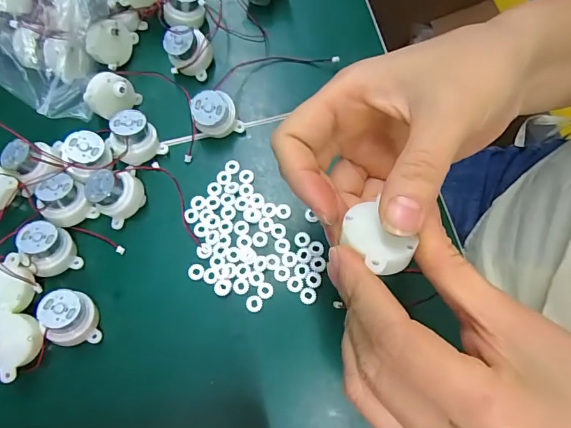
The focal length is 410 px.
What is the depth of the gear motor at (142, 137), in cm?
29.3
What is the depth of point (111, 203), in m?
0.267
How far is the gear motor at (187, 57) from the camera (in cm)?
31.2
